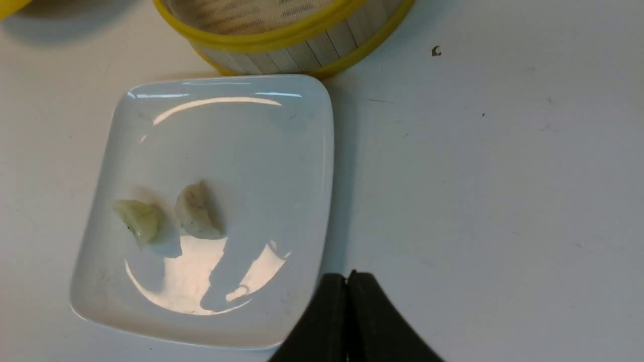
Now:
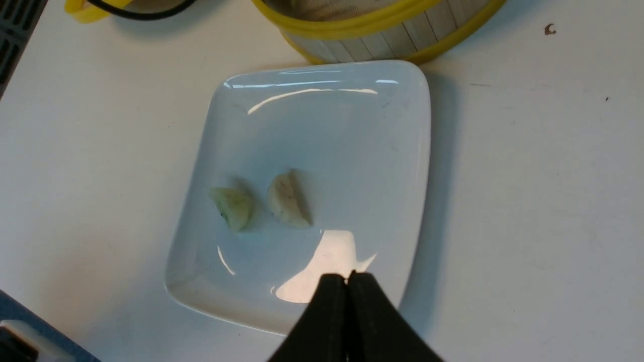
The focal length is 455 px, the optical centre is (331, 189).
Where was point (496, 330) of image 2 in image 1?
hidden
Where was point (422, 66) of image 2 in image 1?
[325, 81]
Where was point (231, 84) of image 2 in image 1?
[135, 94]
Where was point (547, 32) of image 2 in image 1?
[434, 54]
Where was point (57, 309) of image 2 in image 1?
out of view
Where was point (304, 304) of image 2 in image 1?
[216, 313]
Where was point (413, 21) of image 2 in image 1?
[315, 39]
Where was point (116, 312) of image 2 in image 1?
[14, 335]
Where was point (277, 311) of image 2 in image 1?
[191, 323]
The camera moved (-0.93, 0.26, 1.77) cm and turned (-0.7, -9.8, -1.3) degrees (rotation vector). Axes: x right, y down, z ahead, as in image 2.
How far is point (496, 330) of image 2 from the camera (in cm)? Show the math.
Same point in image 1: hidden, so can't triangulate
Depth by eye ≈ 30.8 cm
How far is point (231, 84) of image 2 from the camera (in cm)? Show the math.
Same point in image 1: (135, 94)
Lens distortion: small
With the camera's turn undone = (135, 94) rotated by (0.7, 9.8, 1.3) degrees = (223, 90)
Parallax in x = 223 - 231 = -8 px, too small to triangulate
Depth by eye ≈ 46.4 cm
